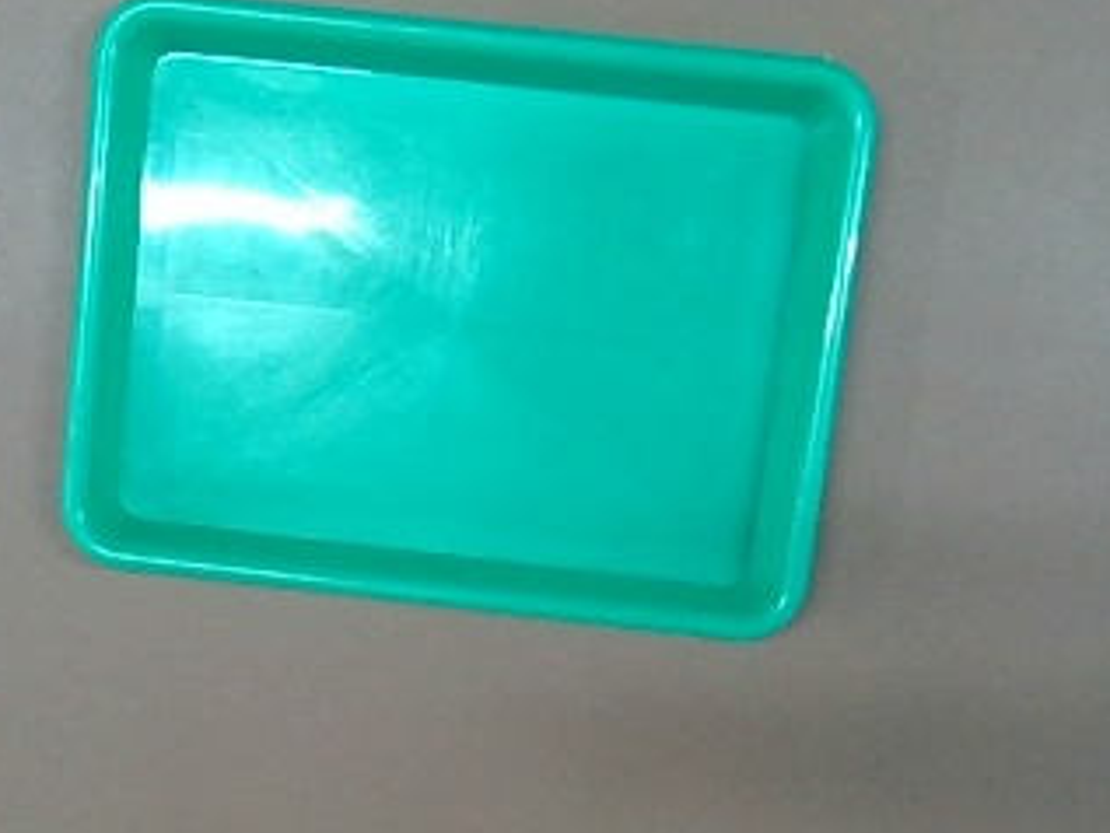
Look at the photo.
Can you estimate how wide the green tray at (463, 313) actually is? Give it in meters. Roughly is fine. Around 0.33 meters
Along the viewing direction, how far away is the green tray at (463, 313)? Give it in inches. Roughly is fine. Around 24 inches
